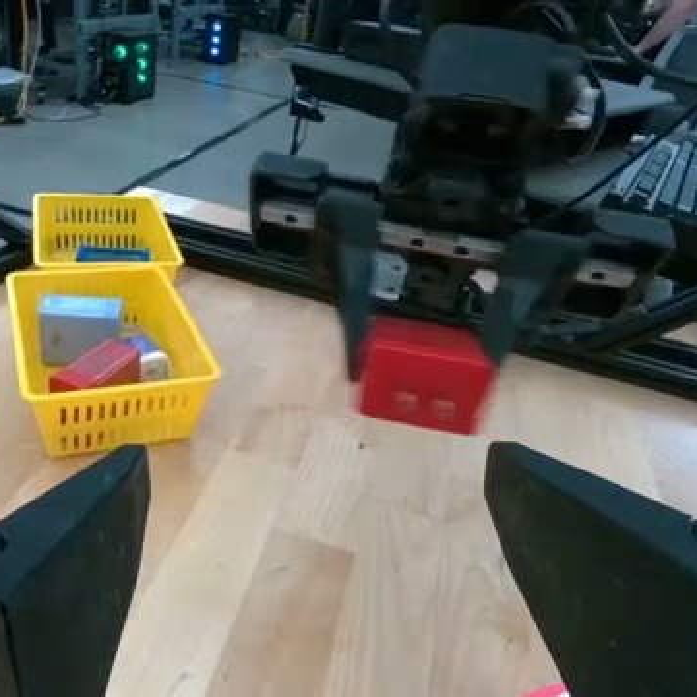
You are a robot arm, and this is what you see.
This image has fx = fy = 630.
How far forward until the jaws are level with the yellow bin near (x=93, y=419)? about 22.8 centimeters
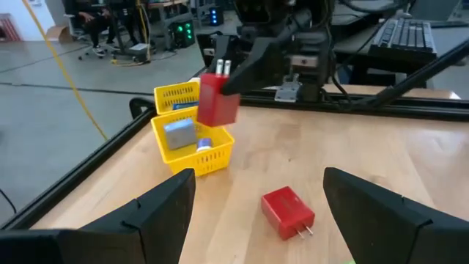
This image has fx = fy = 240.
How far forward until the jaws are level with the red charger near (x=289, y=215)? about 14.2 centimeters
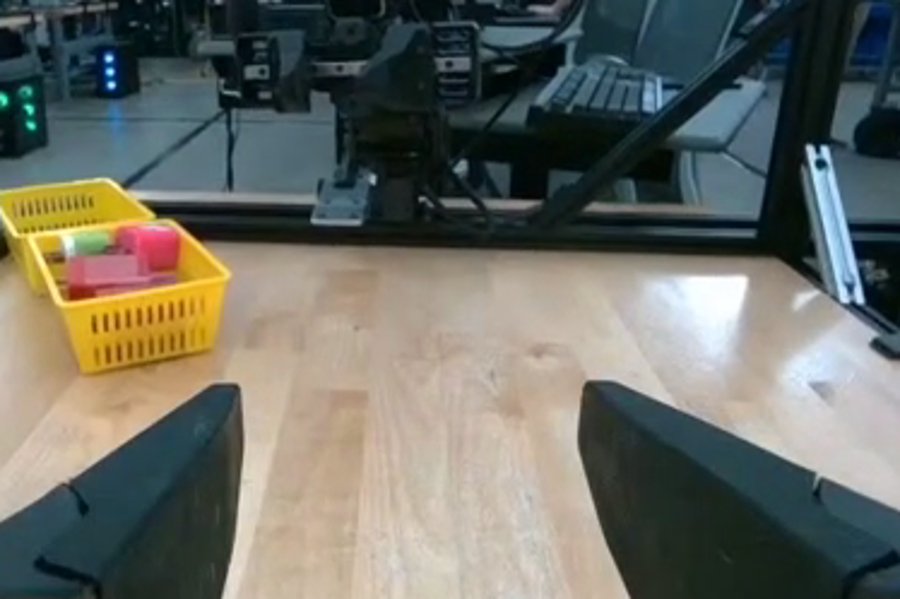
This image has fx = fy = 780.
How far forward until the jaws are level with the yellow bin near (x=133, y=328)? about 35.5 centimeters
